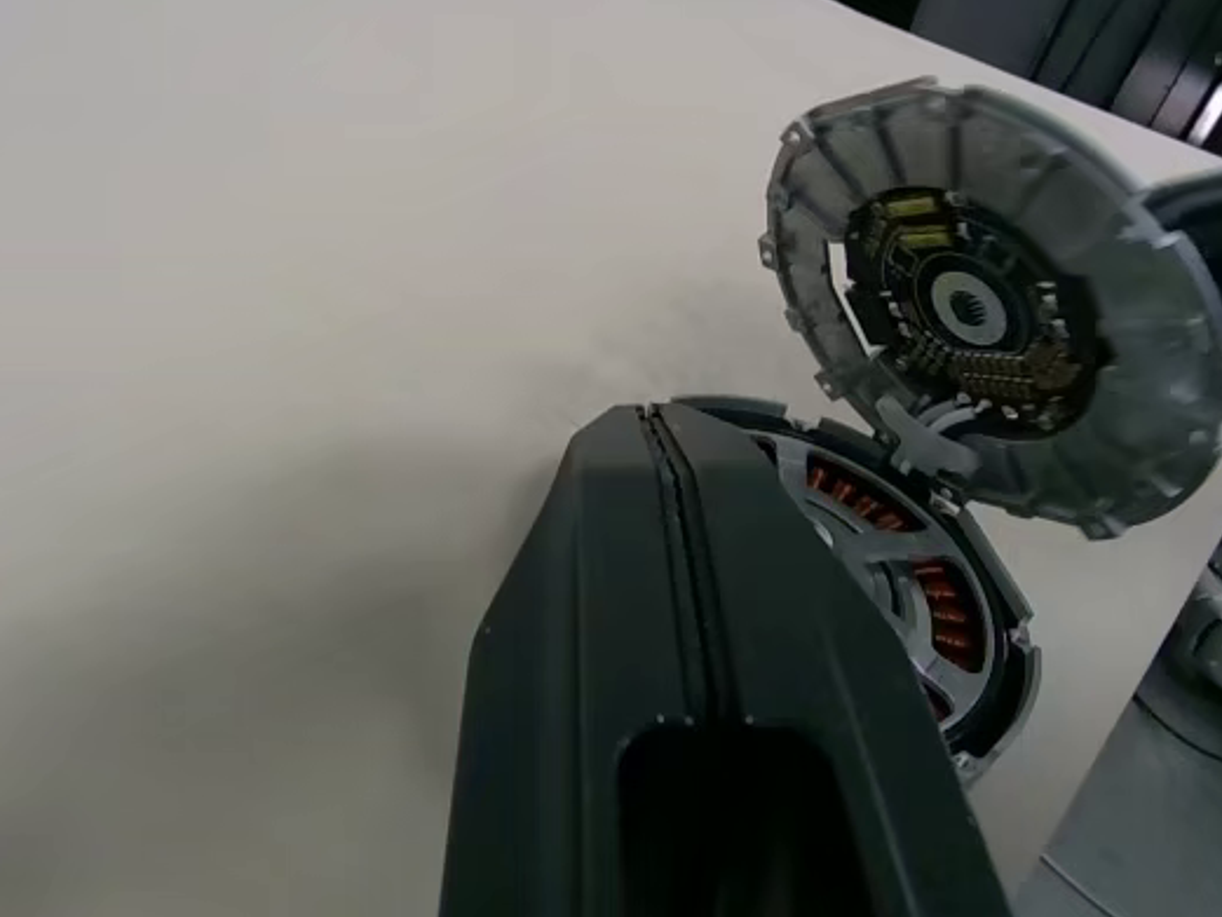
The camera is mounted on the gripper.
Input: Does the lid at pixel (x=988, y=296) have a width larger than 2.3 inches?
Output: Yes
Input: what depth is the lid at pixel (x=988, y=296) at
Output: 14.4 centimeters
